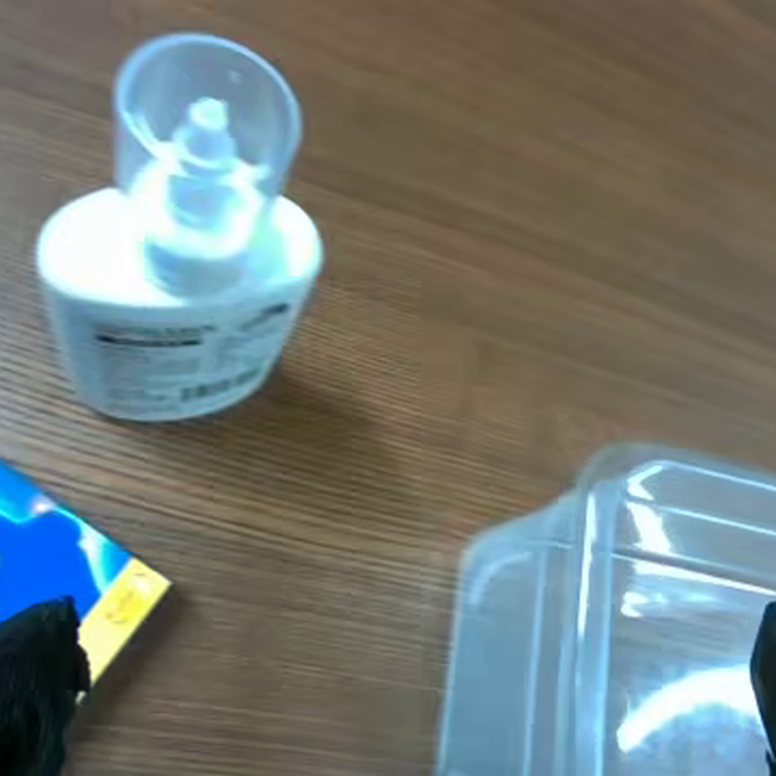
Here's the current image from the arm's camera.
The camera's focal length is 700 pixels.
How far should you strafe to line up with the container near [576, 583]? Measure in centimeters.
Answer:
It comes to 3.6 cm to the right.
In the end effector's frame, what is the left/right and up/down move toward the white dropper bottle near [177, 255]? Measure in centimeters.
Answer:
Shift 4.7 cm to the left and 3.5 cm up.
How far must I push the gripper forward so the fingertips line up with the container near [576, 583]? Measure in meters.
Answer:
Looks like 0.055 m.
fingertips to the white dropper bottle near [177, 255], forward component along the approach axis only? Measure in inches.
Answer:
Around 2.5 in to go.
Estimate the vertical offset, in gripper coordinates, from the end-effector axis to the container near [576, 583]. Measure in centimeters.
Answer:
In the gripper's frame, the vertical correction needed to align with the container near [576, 583] is 4.0 cm down.
